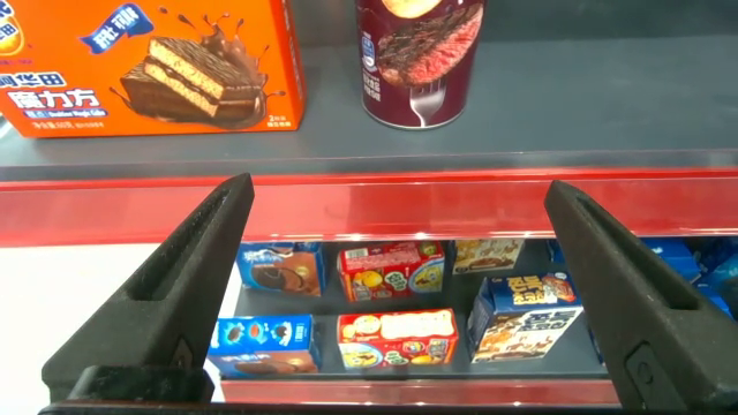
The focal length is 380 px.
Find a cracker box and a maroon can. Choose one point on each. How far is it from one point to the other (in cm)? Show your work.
Cracker box: at (390, 339), depth ≈ 47.0 cm
Maroon can: at (419, 34), depth ≈ 18.5 cm
Offset in the image plane ≈ 24.8 cm
Depth offset = 47.0 − 18.5 = 28.5 cm
Distance = √(offset in the image plane² + depth offset²) = √(24.8² + 28.5²) = 37.8 cm
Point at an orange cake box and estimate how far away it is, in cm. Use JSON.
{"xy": [144, 67], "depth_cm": 20.0}
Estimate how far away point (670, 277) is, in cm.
8.4
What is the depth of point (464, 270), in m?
0.596
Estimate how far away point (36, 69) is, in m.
0.201
